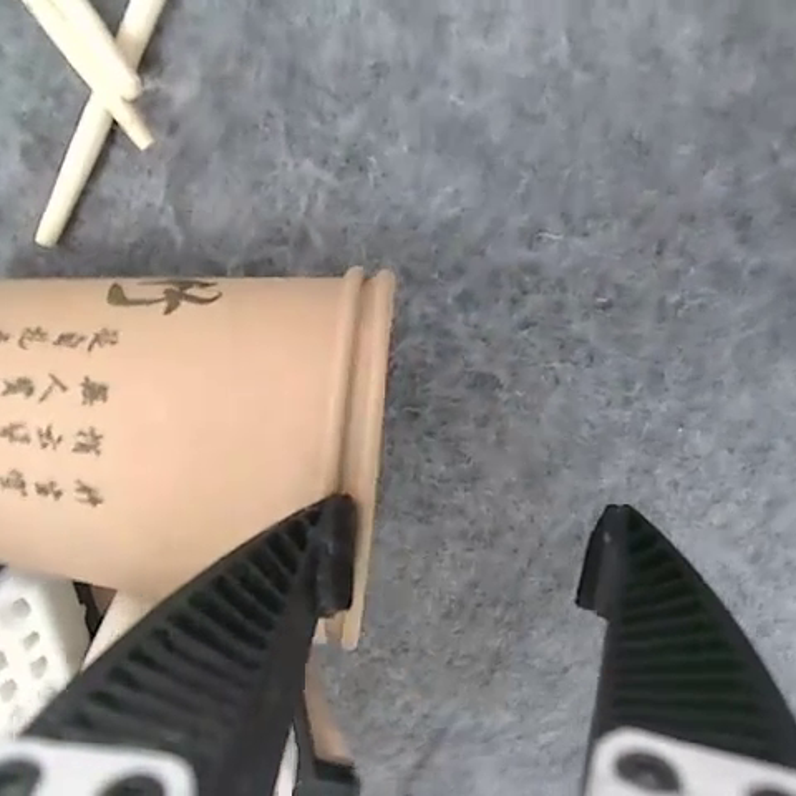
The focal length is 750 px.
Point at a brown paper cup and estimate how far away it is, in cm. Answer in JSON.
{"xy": [103, 431], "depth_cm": 13.7}
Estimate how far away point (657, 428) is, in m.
0.194
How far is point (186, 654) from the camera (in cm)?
9.1
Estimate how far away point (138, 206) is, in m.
0.166
